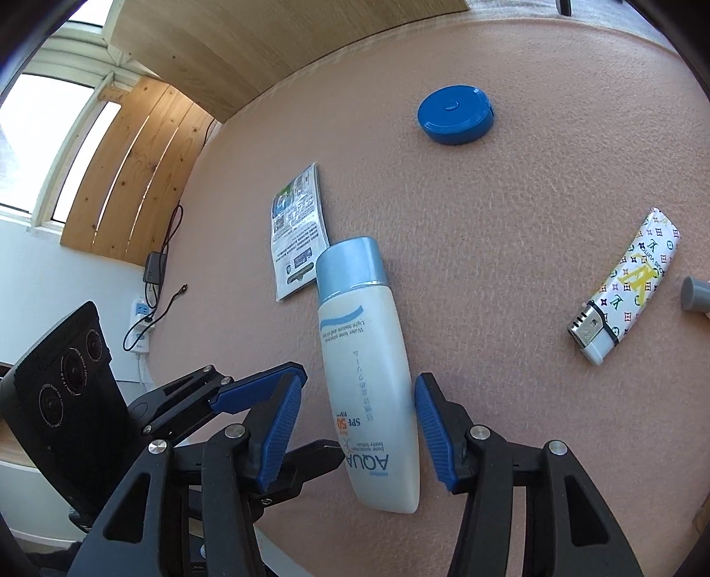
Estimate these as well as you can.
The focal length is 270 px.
From this vantage point, how far off is the round blue tape measure @ <455, 114>? 12.6cm
Report the depth value at the printed packet @ <297, 231>. 19.4cm
From the camera, how far is the pale blue sunscreen bottle @ <368, 382>? 10.8cm
Estimate depth: the surface at <313, 308>. 18.4cm
What distance separates the surface at <146, 304> from the camera? 47.5cm
